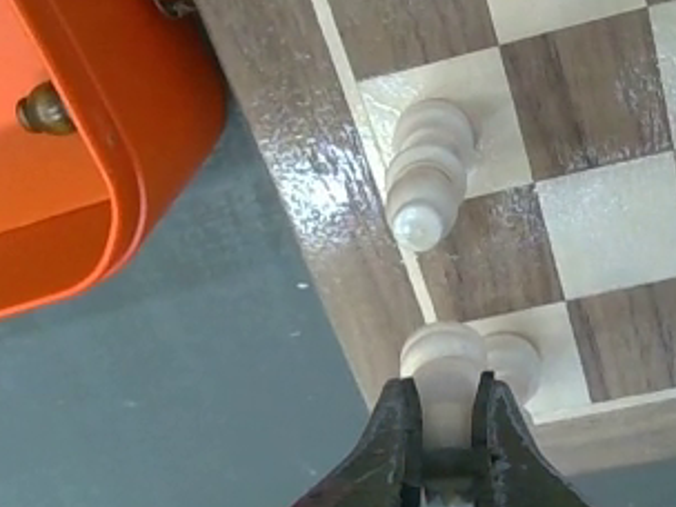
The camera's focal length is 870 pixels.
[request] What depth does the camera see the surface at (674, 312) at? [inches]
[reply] The depth is 7.5 in.
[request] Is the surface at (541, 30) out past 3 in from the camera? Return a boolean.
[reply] True
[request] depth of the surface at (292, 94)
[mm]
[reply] Roughly 184 mm.
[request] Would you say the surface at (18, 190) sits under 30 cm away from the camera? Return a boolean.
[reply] True
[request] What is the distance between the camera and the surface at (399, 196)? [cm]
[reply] 15.0 cm.
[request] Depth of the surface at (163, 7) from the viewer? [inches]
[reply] Around 7.2 in.
